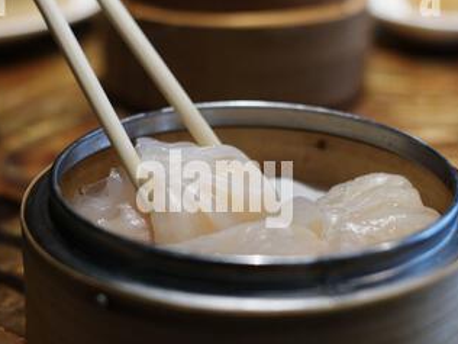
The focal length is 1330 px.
Which one is more distant from the lens: the spot at pixel (6, 336) or the round bamboo steamer basket at (257, 302)?
=> spot at pixel (6, 336)
Next, the distance between the round bamboo steamer basket at (257, 302) and the dim sum dumpling at (373, 211). Measure in mm. No need to be exact.
=> 92
Camera distance of the dim sum dumpling at (373, 211) (mm)? No need to be exact.
=> 494
How far into the scene is the spot at pixel (164, 198), counting from the camera (mm)? No need to be exact.
=> 476
Give me the range from the camera to the spot at pixel (64, 222). Measure in mm. No need to be exact.
=> 462
What's the z-distance of the spot at pixel (367, 328) from the camera (mm)? No need to be exact.
=> 431
